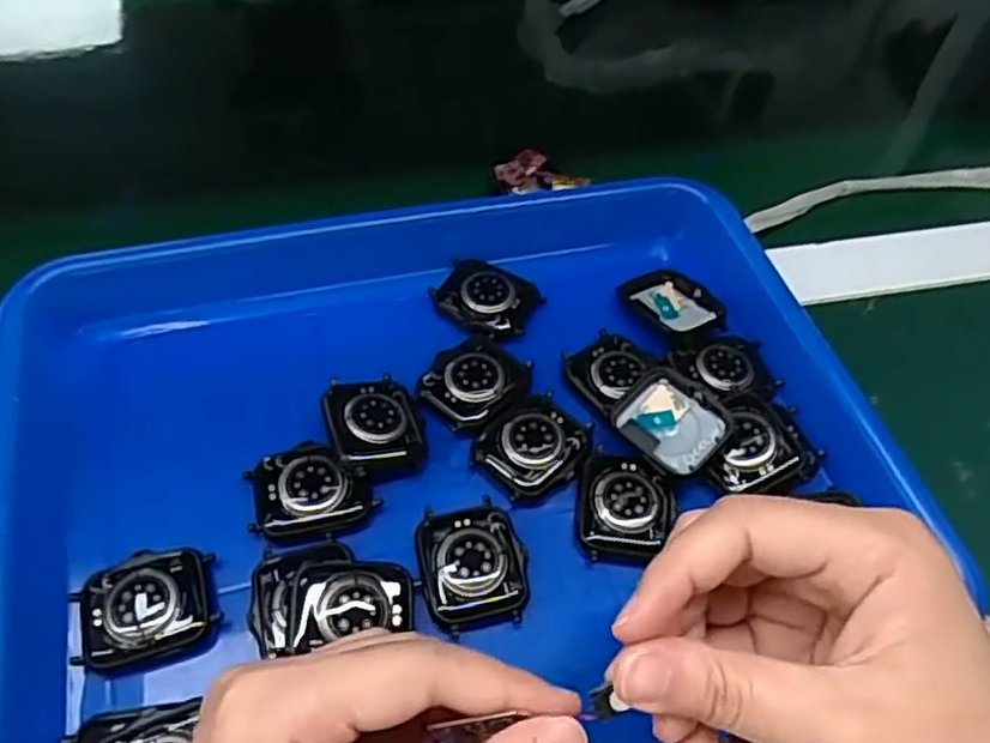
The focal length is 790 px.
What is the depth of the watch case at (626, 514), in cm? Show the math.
Endpoints: (626, 456), (626, 562)
True span ≈ 4.0 cm
Span in pixels = 562 - 456 = 106 px
Depth = focal length × true span / span in pixels = 790 × 4.0 / 106 = 29.8 cm
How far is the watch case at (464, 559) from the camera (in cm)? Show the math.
Endpoints: (462, 508), (485, 625)
True span ≈ 4.3 cm
Span in pixels = √((485 - 462)² + (625 - 508)²) = 119 px
Depth = focal length × true span / span in pixels = 790 × 4.3 / 119 = 28.5 cm
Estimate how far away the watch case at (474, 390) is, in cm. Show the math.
Endpoints: (511, 354), (449, 425)
True span ≈ 3.9 cm
Span in pixels = √((511 - 449)² + (425 - 354)²) = 94 px
Depth = focal length × true span / span in pixels = 790 × 3.9 / 94 = 32.8 cm
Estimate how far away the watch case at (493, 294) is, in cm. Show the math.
Endpoints: (431, 289), (524, 332)
True span ≈ 4.7 cm
Span in pixels = √((524 - 431)² + (332 - 289)²) = 102 px
Depth = focal length × true span / span in pixels = 790 × 4.7 / 102 = 36.4 cm
